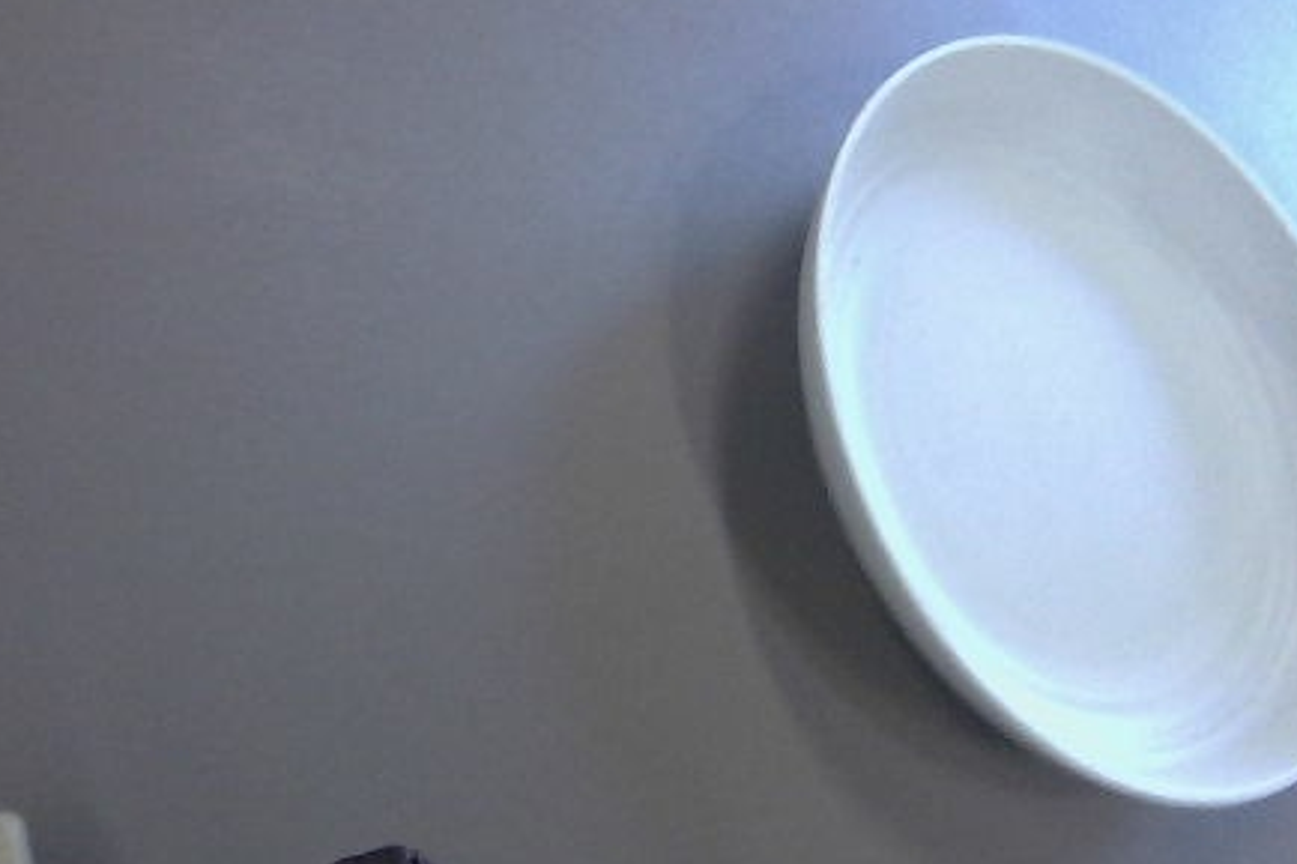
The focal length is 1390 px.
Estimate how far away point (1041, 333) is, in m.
0.373
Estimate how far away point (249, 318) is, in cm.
27.9
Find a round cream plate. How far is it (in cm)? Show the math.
Pixel: (1107, 423)
Edge pixels: (914, 62), (1277, 789)
Size in pixels = sqrt((1277 - 914)^2 + (789 - 62)^2) = 813 px
Real size: about 19.7 cm
Distance = focal length * real size / size in pixels = 1390 * 19.7 / 813 = 33.7 cm
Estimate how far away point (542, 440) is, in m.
0.302
